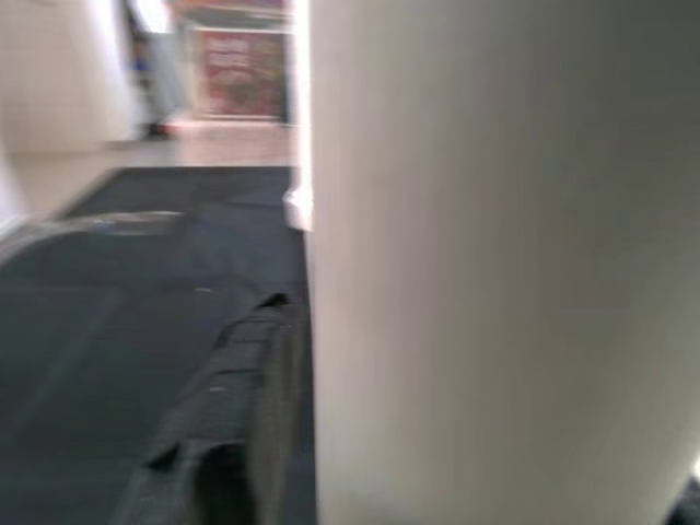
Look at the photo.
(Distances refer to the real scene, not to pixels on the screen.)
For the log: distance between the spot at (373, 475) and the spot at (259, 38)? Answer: approx. 104.5 cm
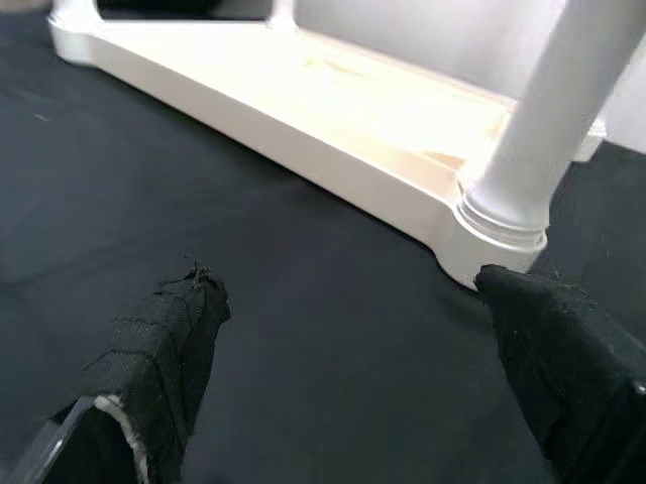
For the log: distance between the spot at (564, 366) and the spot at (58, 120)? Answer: approx. 34.7 cm
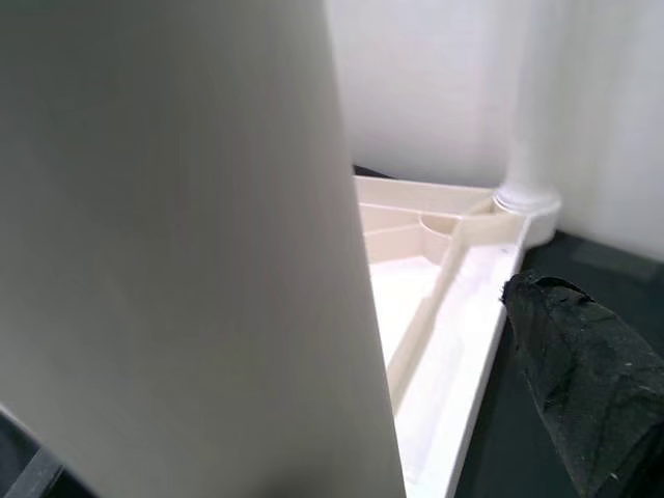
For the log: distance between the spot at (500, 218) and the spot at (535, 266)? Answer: approx. 6.0 cm
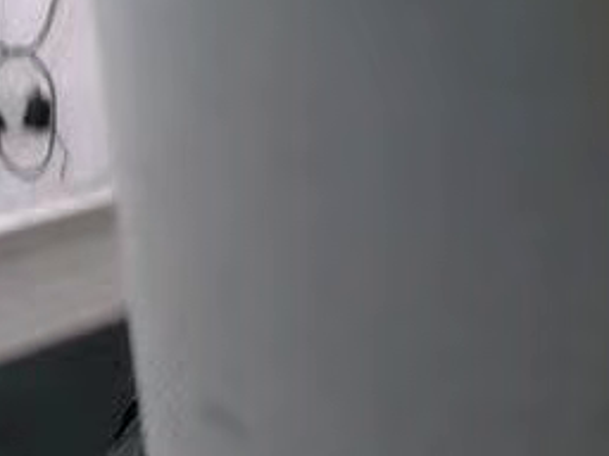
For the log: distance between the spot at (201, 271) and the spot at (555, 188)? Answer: approx. 1.9 cm
